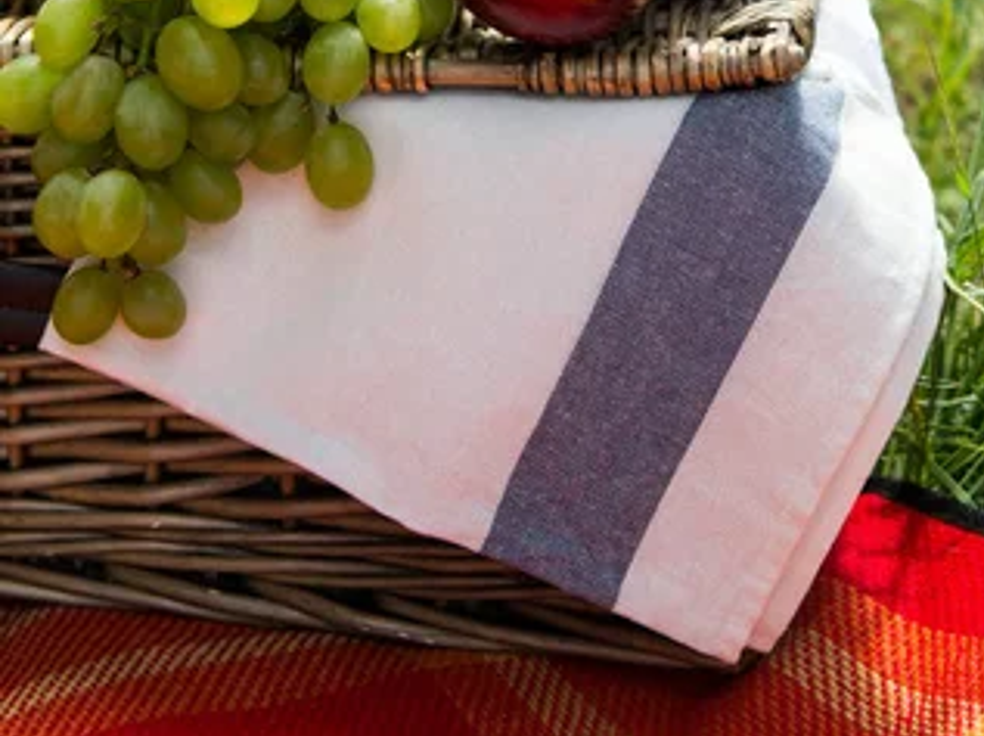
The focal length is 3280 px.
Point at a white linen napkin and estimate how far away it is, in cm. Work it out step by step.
Pixel: (591, 327)
Endpoints: (45, 346), (938, 302)
Size in the image = sqrt((938 - 45)^2 + (346 - 302)^2) = 894 px
Real size ≈ 27.3 cm
Depth = focal length * real size / size in the image = 3280 * 27.3 / 894 = 100.2 cm
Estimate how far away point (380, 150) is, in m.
0.996
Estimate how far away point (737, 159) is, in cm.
99.2
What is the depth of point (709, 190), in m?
0.989
